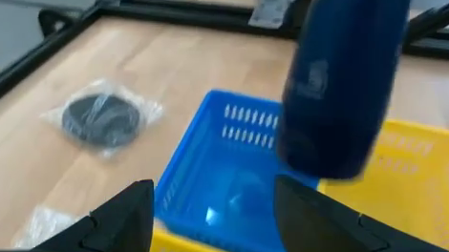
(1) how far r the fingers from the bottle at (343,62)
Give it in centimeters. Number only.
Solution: 5.7
